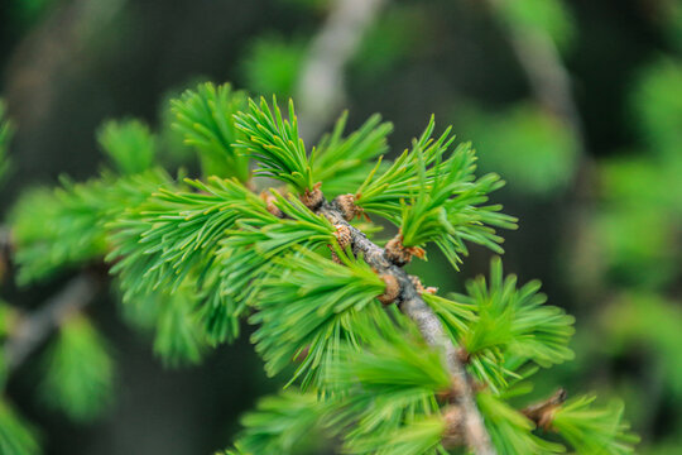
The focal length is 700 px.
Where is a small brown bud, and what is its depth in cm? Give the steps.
Pixel: (454, 427)
Opposite edges: (454, 406), (454, 448)
Span in pixels = 448 - 406 = 42 px
Actual span ≈ 1.1 cm
Depth = focal length × actual span / span in pixels = 700 × 1.1 / 42 = 18.3 cm
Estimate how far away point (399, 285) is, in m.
0.20
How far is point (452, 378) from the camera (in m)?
0.18
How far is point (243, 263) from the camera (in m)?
0.19
